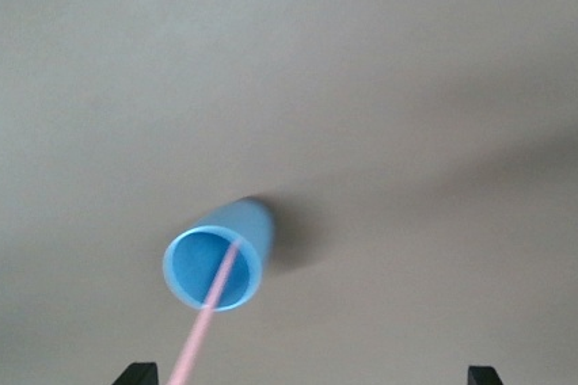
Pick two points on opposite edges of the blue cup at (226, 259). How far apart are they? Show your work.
Actual size ≈ 7.6 cm
Edge pixels: (198, 221), (252, 294)
Apparent size = √((252 − 198)² + (294 − 221)²) = 91 px
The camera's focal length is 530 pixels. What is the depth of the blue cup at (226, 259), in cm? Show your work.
Distance = focal length × actual size / apparent size = 530 × 7.6 / 91 = 44.3 cm
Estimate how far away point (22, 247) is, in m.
0.57
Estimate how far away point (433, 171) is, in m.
0.51
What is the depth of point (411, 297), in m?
0.55
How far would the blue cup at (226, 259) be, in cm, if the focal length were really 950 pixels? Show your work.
Distance = focal length × actual size / apparent size = 950 × 7.6 / 91 = 79.3 cm
